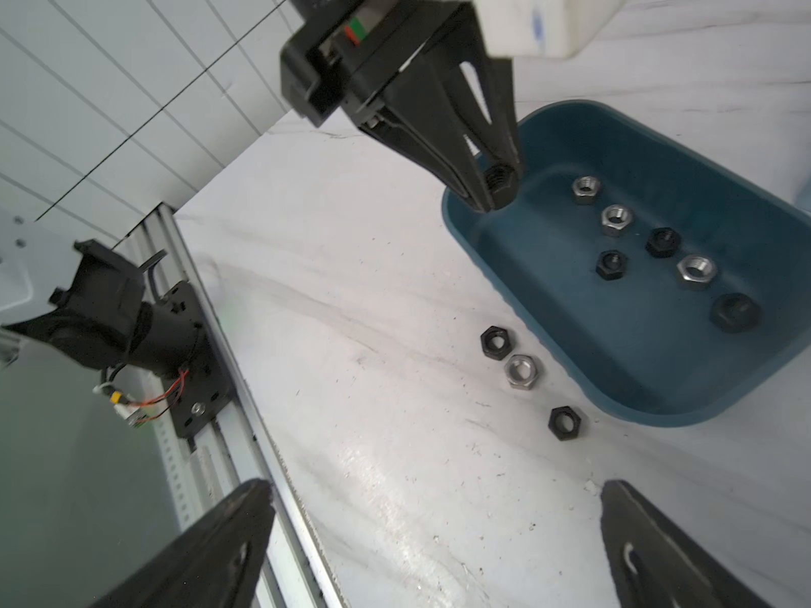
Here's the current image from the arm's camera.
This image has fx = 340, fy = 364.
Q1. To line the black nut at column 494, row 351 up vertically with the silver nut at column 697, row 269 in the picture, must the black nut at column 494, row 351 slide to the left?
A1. No.

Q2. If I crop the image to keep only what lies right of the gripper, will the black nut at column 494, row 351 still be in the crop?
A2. Yes.

